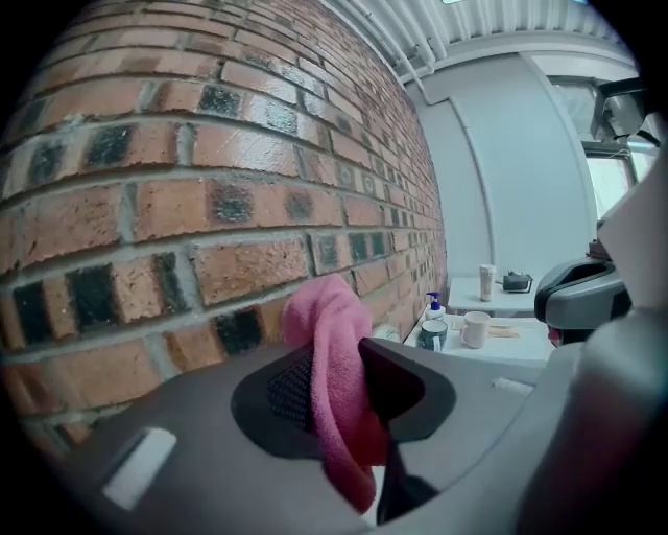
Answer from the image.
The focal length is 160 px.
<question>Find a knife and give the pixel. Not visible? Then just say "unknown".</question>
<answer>unknown</answer>
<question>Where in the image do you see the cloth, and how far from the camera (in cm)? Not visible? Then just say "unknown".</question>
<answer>x=335, y=386, 7.7cm</answer>
